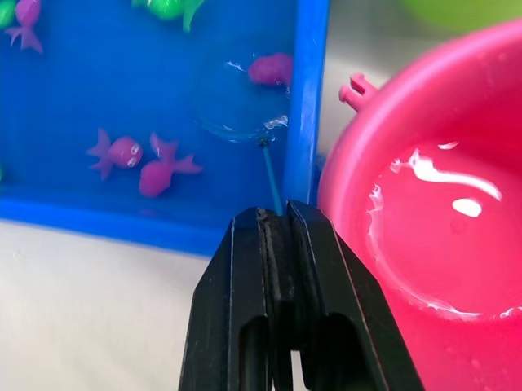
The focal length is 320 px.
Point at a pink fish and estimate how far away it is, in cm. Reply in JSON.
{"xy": [270, 70], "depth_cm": 17.1}
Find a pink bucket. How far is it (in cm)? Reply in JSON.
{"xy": [440, 244], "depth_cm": 14.4}
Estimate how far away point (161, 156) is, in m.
0.185
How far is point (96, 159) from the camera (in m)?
0.200
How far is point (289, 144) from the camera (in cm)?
10.9
